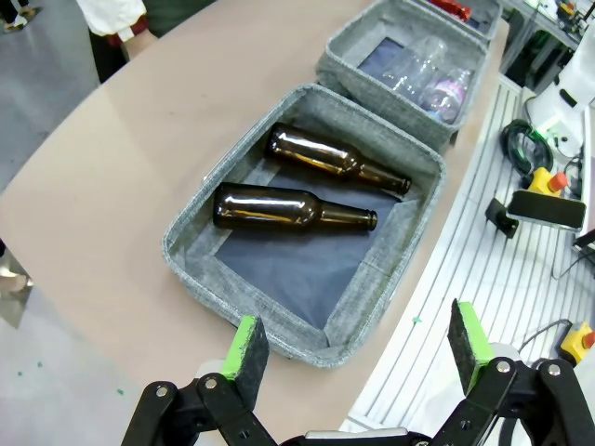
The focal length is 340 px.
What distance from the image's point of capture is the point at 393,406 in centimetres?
48.5

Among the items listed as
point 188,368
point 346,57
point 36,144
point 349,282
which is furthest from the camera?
point 36,144

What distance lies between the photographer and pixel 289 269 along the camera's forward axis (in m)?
0.394

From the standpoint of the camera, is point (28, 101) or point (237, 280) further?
point (28, 101)

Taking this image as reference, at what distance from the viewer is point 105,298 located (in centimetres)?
36.4

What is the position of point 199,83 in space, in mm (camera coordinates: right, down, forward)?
(-162, -237, 501)

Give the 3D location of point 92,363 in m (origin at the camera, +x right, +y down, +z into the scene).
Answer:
(-0.791, 0.521, 1.054)

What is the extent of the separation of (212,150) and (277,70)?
19.3 centimetres

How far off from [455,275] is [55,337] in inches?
55.52

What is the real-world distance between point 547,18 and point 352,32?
62.17 inches

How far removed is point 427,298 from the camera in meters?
0.559

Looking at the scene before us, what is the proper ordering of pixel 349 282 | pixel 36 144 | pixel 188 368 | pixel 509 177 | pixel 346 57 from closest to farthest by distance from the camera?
pixel 188 368
pixel 349 282
pixel 346 57
pixel 509 177
pixel 36 144

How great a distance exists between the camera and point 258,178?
0.433 m

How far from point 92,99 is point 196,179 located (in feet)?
0.876

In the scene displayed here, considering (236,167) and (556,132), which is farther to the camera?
(556,132)

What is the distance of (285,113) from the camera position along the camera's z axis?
1.357ft

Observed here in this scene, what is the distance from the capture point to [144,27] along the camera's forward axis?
0.589 meters

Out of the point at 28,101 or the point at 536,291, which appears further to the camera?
the point at 28,101

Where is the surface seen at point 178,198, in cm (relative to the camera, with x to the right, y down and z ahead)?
(-15.7, -3.9, 42.3)

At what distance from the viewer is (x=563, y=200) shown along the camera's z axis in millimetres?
500

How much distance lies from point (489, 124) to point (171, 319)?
0.824m

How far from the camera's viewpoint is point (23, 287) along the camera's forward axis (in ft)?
3.635

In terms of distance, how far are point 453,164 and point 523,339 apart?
0.385 meters
